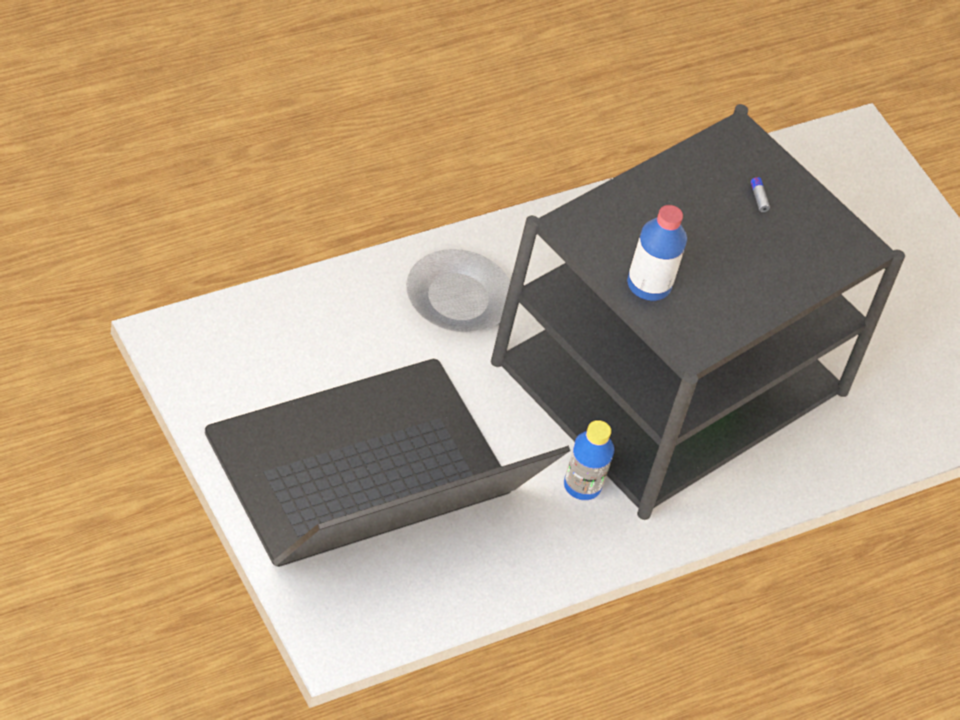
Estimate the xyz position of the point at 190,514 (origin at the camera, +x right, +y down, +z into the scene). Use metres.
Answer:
(-0.493, 0.263, 4.807)

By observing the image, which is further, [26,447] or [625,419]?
[26,447]

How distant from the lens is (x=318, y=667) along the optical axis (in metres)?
3.57

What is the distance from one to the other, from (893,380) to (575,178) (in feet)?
4.98

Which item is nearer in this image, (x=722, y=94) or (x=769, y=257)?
(x=769, y=257)

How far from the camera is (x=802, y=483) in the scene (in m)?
3.88

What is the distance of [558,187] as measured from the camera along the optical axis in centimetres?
541.4

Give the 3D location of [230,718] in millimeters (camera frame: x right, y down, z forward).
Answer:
(-404, 581, 4569)

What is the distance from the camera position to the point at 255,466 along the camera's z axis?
12.272 ft

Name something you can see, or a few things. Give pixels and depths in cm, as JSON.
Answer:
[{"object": "plate", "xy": [458, 290], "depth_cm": 399.7}, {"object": "bottle", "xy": [589, 462], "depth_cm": 373.9}]

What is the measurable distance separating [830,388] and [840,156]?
47.2 centimetres

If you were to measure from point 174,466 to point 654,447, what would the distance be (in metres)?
1.26

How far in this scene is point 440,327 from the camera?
393.2 cm

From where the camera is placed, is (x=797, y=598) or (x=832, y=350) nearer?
(x=832, y=350)

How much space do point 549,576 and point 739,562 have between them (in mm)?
1260

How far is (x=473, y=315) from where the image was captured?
3973 mm

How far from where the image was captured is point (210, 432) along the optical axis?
376.4cm

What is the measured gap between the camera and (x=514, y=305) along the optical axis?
3.82 metres
